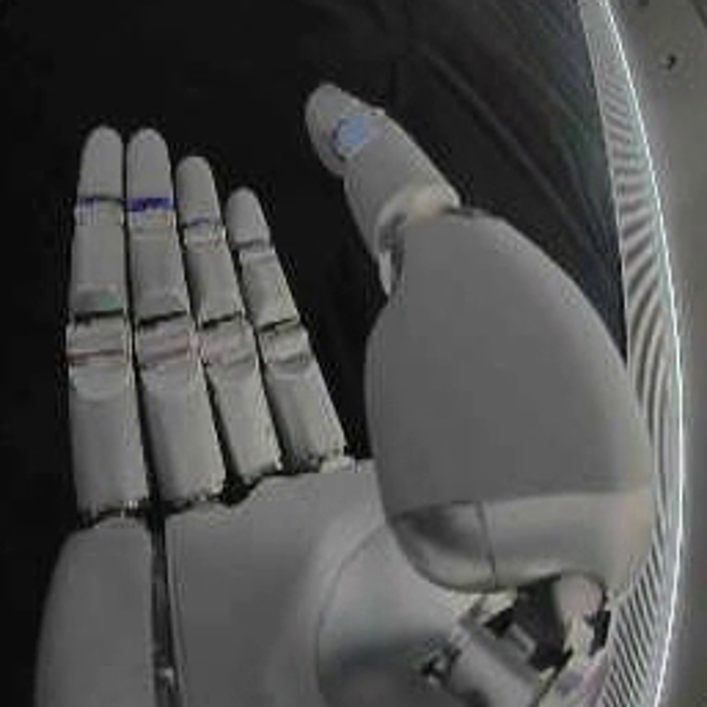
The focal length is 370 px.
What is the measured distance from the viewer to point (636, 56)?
1575mm

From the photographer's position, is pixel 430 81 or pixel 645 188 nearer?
pixel 430 81

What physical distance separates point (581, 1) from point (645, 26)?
0.52 meters

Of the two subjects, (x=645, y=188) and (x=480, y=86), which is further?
(x=645, y=188)

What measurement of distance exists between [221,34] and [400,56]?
46.5 cm

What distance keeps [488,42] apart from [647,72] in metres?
1.50

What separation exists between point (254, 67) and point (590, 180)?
5.056 feet

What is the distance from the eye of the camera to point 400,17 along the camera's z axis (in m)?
0.80

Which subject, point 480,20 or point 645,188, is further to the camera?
point 645,188

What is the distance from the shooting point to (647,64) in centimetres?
151.6

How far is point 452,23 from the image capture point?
917 mm

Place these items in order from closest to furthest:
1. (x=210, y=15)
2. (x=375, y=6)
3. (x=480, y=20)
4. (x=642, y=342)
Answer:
1. (x=210, y=15)
2. (x=375, y=6)
3. (x=480, y=20)
4. (x=642, y=342)

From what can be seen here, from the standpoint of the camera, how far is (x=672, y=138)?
4.693ft

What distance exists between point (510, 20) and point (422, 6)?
0.58 metres

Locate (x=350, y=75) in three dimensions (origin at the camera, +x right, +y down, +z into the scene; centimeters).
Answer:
(-0.6, -47.4, 69.6)

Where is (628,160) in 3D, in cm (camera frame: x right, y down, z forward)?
(151.7, -75.9, 156.3)

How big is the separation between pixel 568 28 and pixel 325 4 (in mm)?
1776

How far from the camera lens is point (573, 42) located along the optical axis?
5.126 ft

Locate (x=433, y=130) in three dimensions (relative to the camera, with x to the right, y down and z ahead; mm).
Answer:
(202, -437, 830)

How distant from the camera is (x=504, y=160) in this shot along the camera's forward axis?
3.286 feet

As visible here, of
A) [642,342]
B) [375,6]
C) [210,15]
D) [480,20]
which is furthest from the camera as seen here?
[642,342]

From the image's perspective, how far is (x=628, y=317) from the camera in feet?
4.66

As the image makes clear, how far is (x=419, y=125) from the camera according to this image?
0.80 m
